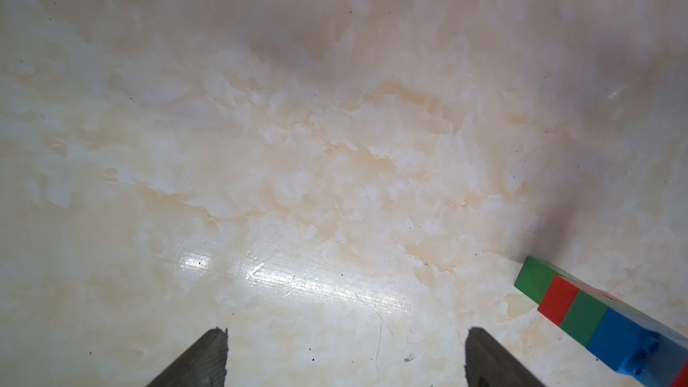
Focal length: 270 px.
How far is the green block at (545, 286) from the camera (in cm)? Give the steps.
True size ≈ 3.5 cm
Edge pixels: (536, 303), (557, 267)
Size in the image = √((557 − 536)² + (303 − 267)²) = 42 px
Distance = focal length × true size ÷ size in the image = 270 × 3.5 ÷ 42 = 22.5 cm
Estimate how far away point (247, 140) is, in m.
0.181
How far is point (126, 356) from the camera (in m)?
0.193
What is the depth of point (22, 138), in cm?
15.4
